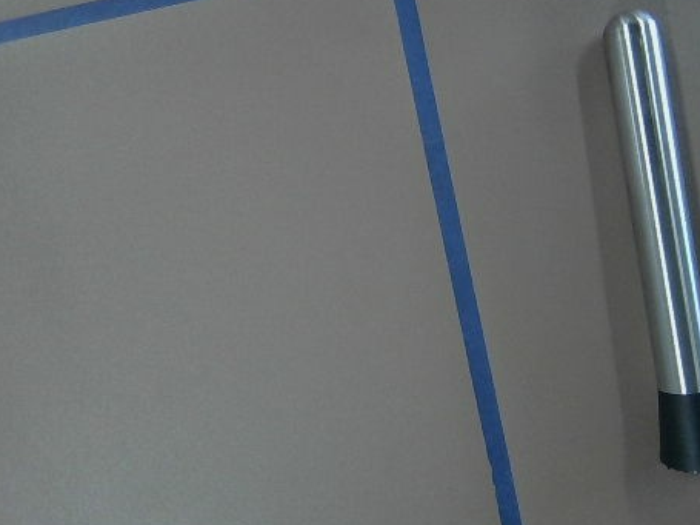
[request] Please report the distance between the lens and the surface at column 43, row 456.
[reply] 0.360 meters
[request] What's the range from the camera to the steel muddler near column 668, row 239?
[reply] 0.323 meters
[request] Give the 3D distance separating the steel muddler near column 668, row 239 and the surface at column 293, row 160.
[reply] 0.177 meters
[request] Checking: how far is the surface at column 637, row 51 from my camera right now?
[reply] 0.316 meters
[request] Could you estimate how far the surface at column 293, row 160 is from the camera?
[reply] 0.341 meters
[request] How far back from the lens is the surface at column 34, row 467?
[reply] 0.361 meters
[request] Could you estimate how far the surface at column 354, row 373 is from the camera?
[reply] 0.350 meters
